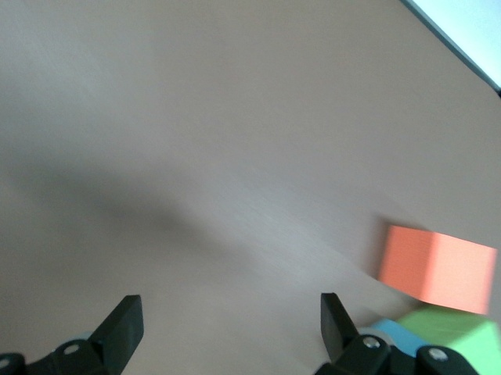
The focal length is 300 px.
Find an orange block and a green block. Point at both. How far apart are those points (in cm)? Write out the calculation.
Orange block: at (442, 269), depth ≈ 25.6 cm
Green block: at (463, 331), depth ≈ 25.9 cm
Difference in the image plane ≈ 5.8 cm
Depth difference = 25.9 - 25.6 = 0.3 cm
Total distance = √(difference in the image plane² + depth difference²) = √(5.8² + 0.3²) = 5.8 cm
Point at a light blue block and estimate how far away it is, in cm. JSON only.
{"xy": [405, 340], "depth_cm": 26.6}
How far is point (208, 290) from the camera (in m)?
0.28
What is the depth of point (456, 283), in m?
0.26
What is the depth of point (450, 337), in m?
0.26
